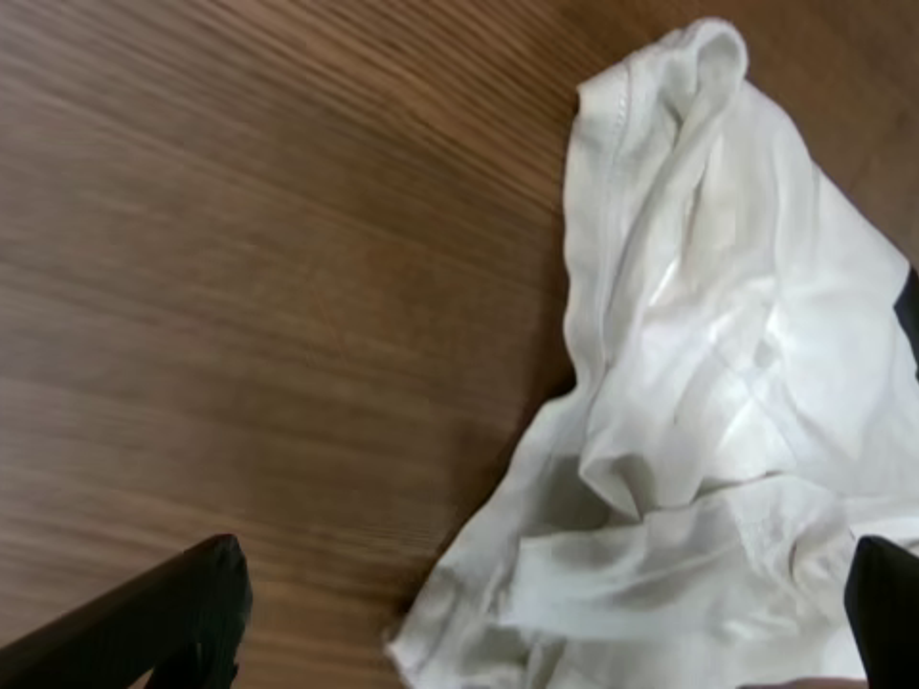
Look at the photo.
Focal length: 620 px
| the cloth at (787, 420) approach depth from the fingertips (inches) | 5.0 |
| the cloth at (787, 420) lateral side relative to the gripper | right |
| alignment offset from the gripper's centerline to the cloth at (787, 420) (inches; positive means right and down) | (3.5, 2.2) |
